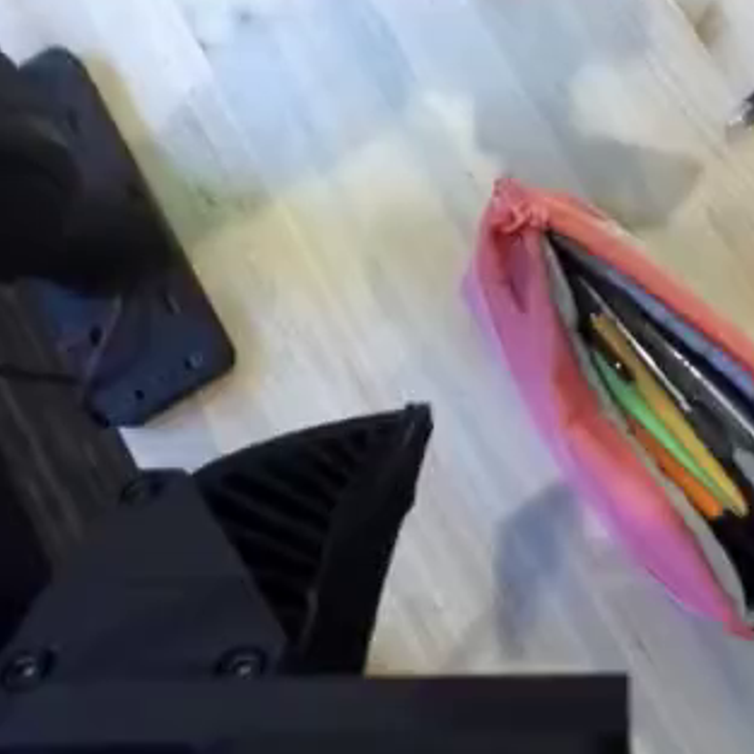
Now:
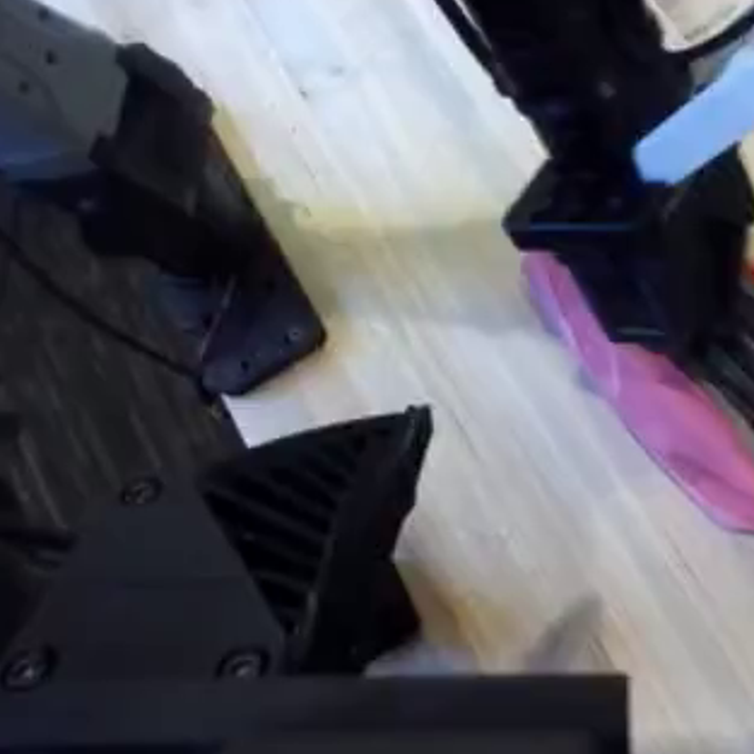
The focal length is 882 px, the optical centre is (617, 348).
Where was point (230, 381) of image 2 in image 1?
[123, 411]
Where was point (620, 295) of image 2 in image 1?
moved
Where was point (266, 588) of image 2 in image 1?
on the gripper
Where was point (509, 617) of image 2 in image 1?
hidden
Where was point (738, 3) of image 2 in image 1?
out of view
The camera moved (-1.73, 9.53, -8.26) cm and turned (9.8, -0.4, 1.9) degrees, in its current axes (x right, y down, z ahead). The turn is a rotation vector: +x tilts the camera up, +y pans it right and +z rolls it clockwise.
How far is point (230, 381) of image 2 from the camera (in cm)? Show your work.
Same point in image 1: (123, 411)
Lens distortion: small
Corrected for the turn = (123, 411) rotated by (-9.8, 0.4, -1.9) degrees = (122, 582)
Parallax in y = 582 - 381 = 201 px
Pixels from centre = 582 - 348 = 234 px
Depth = (focal length · move down - pixels from centre · move ahead) / parallax = (882 · 9.53 - 234 · (-8.26)) / 201 = (8405.46 - (-1932.84)) / 201 = 10338.3 / 201 = 51.4 cm
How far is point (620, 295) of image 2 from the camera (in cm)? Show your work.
Same point in image 1: it moved, so can't triangulate
Depth ≈ 33.9 cm
